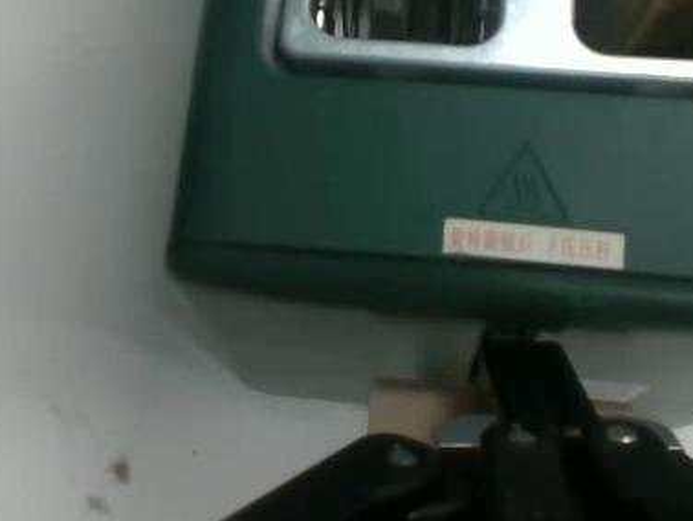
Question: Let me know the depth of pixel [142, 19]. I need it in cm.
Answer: 36.3 cm

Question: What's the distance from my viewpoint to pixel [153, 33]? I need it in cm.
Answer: 36.2 cm

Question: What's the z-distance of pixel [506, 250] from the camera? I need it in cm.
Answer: 18.2 cm

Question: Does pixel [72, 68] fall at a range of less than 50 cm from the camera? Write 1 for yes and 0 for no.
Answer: 1

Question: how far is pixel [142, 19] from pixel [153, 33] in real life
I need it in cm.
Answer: 0.7 cm

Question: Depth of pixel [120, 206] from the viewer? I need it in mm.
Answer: 347 mm

